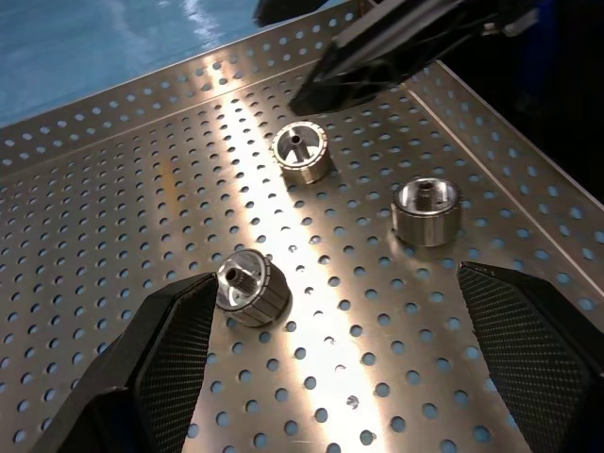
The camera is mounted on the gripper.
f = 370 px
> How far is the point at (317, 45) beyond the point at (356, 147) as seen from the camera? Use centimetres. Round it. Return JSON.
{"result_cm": 5}
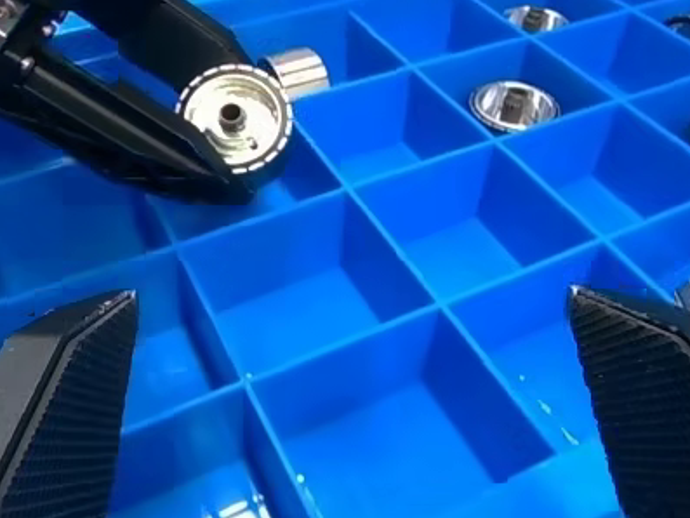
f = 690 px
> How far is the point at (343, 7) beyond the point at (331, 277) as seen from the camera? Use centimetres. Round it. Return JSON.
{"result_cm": 5}
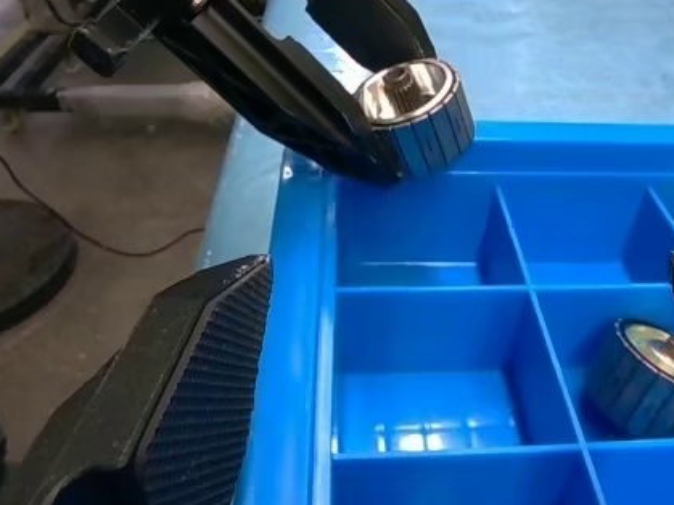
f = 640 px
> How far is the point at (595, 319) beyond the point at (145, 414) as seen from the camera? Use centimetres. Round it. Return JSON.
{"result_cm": 12}
